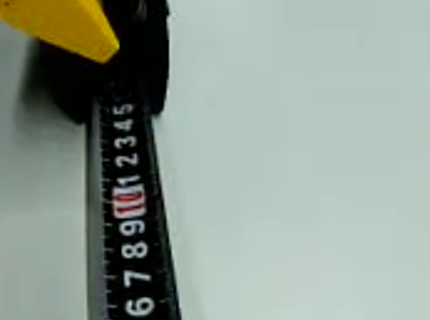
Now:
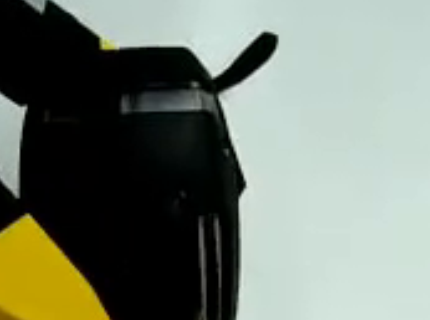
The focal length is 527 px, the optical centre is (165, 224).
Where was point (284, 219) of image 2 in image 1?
[225, 17]
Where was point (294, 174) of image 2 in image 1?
out of view
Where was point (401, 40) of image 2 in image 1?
out of view
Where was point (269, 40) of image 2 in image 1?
out of view
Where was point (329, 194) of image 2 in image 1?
[260, 4]
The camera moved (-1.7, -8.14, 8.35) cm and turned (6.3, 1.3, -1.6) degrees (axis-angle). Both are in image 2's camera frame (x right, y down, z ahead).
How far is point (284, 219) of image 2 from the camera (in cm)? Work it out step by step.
Match in image 1: (225, 17)
Lens distortion: too large to triangulate
Depth ≈ 20.2 cm
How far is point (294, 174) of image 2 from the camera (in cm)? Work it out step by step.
Match in image 1: out of view, so can't triangulate
Depth ≈ 22.0 cm
